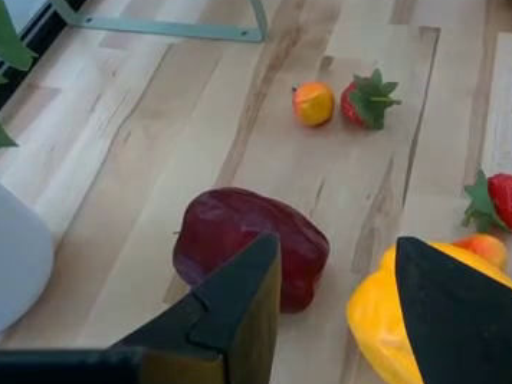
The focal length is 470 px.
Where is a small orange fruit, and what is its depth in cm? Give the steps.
Position in the image: (312, 101)
Edges: (313, 82), (313, 125)
Size in pixels = 125 - 82 = 43 px
Actual size: about 3.0 cm
Distance = focal length * actual size / size in pixels = 470 * 3.0 / 43 = 32.8 cm
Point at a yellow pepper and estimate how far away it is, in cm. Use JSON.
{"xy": [373, 307], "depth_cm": 20.9}
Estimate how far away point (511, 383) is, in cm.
6.0
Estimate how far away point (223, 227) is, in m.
0.24
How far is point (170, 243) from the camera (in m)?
0.31
